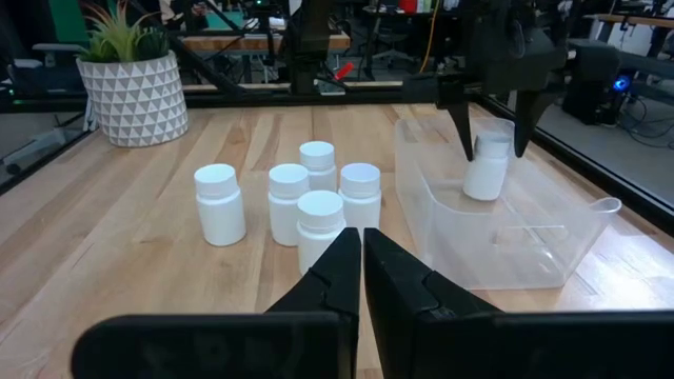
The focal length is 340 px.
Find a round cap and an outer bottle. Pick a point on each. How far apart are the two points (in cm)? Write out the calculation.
Round cap: pixel (289, 175), depth ≈ 30.4 cm
Outer bottle: pixel (218, 191), depth ≈ 30.0 cm
Difference in the image plane ≈ 6.3 cm
Depth difference = 30.4 - 30.0 = 0.4 cm
Straight-line distance = √(difference in the image plane² + depth difference²) = √(6.3² + 0.4²) = 6.3 cm
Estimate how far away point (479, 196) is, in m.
0.389
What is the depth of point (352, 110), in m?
0.711
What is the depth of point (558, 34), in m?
0.278
